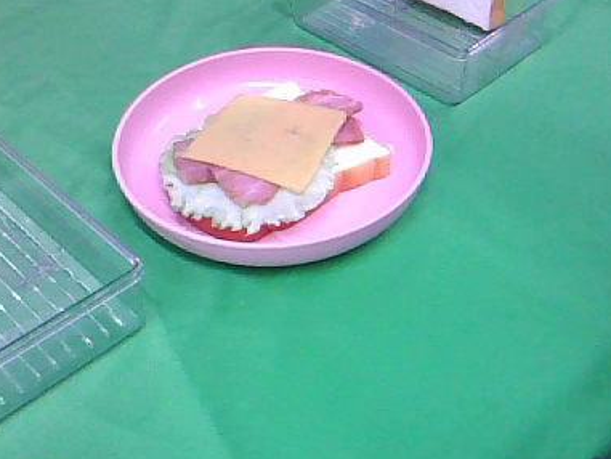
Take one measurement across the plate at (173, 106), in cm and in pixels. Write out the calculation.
Real size ~ 20.7 cm
Edges: (113, 156), (430, 156)
Apparent size = 430 - 113 = 317 px
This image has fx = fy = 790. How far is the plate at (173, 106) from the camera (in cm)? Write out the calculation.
Depth = focal length * real size / apparent size = 790 * 20.7 / 317 = 51.6 cm
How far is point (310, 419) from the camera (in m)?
0.42
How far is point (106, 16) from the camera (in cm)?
68.8
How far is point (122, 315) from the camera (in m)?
0.44
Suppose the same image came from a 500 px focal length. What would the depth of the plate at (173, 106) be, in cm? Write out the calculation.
Depth = focal length * real size / apparent size = 500 * 20.7 / 317 = 32.6 cm
